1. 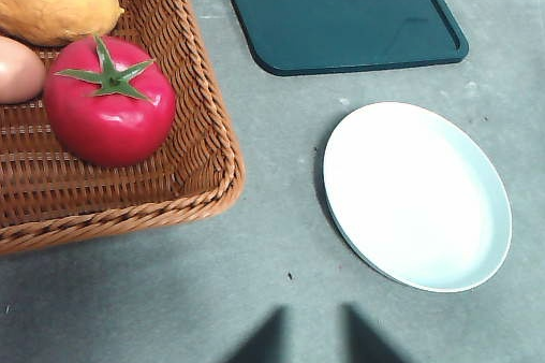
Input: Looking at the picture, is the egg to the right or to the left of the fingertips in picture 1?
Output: left
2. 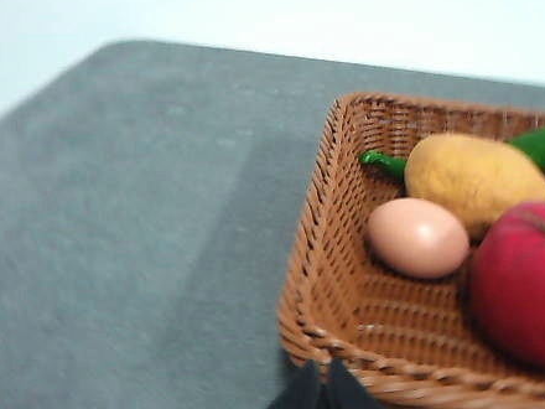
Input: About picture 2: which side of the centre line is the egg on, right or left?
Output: right
